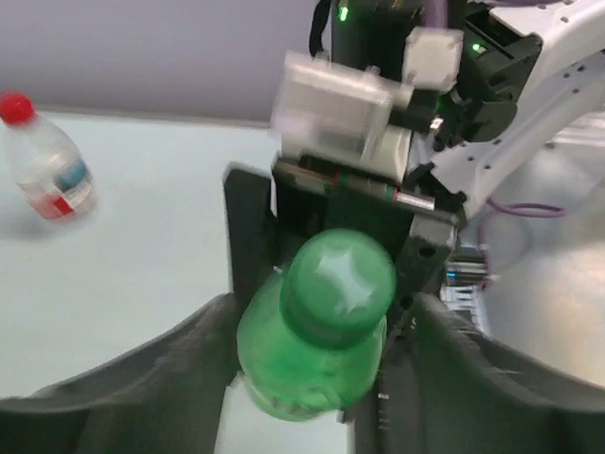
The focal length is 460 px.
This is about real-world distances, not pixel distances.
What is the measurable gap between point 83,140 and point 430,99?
630 mm

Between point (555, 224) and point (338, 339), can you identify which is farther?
point (555, 224)

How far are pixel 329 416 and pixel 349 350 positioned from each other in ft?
1.141

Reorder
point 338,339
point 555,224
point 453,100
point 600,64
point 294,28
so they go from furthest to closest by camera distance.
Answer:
1. point 294,28
2. point 555,224
3. point 600,64
4. point 453,100
5. point 338,339

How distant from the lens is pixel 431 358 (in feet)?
0.395

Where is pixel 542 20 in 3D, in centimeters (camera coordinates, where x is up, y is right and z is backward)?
(14.4, 16.7, -31.2)

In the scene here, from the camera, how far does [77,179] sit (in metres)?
0.554

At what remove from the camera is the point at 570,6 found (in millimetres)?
321

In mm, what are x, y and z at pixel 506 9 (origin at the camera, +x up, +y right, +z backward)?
(153, 143, -318)

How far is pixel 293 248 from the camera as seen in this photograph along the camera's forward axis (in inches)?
10.35

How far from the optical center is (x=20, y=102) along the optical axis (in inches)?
18.31

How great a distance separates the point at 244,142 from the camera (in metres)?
0.691

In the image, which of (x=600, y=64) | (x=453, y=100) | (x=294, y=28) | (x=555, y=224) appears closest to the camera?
(x=453, y=100)

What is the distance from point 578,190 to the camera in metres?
0.659

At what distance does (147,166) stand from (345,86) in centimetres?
54.5

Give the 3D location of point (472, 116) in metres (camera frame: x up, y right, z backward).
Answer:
(0.070, 0.108, -0.286)

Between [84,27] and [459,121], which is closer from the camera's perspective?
[459,121]

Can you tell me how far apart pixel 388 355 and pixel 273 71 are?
0.460 metres

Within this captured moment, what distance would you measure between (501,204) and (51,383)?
0.594 metres

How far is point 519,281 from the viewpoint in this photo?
0.559 metres

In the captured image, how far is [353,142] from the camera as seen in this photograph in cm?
16.7

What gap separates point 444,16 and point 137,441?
0.543 feet

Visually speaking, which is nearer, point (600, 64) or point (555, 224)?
point (600, 64)
